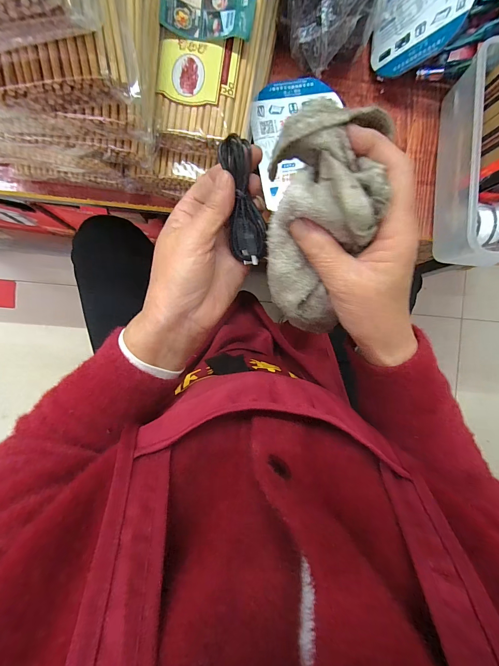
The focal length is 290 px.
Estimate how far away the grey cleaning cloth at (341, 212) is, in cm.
20.5
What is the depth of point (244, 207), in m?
0.202
